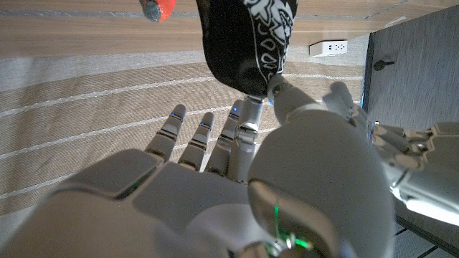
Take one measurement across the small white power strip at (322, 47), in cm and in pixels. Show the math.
Actual size: about 16.1 cm
Edges: (308, 49), (347, 46)
Size in pixels = sqrt((347 - 308)^2 + (49 - 46)^2) = 39 px
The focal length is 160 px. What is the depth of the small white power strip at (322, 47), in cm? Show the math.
Depth = focal length * actual size / size in pixels = 160 * 16.1 / 39 = 66.1 cm
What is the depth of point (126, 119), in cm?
53.3
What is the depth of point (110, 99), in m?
0.51
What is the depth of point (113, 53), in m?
0.48
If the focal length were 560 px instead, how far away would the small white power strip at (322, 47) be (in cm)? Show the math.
Depth = focal length * actual size / size in pixels = 560 * 16.1 / 39 = 231.2 cm
